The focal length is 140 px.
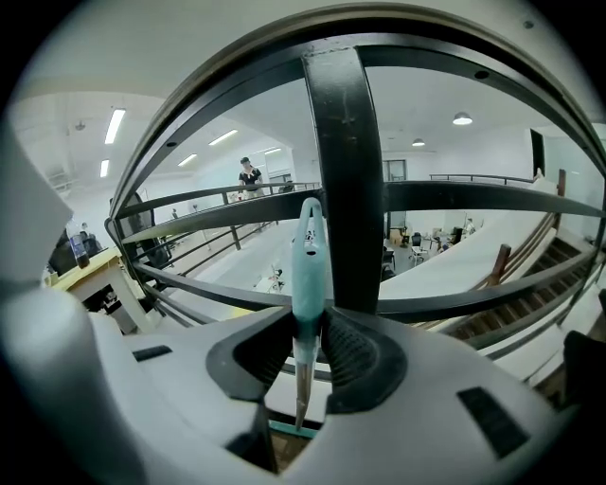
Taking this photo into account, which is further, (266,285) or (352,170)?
(266,285)

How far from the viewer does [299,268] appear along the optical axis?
0.089 m

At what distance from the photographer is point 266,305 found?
0.235 meters

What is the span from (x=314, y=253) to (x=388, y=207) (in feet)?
0.318

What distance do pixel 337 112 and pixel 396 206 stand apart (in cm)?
10.8

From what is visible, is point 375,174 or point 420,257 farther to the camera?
point 420,257

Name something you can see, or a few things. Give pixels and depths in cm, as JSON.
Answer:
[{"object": "black railing post", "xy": [346, 160], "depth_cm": 12.4}, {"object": "teal handle", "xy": [310, 255], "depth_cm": 8.8}]

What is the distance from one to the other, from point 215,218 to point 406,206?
0.248 meters

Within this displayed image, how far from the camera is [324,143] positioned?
12.3 centimetres

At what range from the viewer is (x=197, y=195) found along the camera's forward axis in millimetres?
1364

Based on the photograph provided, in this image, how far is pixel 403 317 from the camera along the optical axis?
7.09 inches

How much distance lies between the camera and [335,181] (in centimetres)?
13.5

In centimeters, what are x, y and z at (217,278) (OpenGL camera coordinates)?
(-94.3, -42.4, -133.7)

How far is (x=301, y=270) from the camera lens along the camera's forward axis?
0.291ft

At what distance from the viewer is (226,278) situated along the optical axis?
1.432 m

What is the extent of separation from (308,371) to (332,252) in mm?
131

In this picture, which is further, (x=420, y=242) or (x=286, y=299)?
(x=420, y=242)

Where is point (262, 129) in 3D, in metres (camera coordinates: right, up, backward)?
(-0.913, 2.285, -2.481)
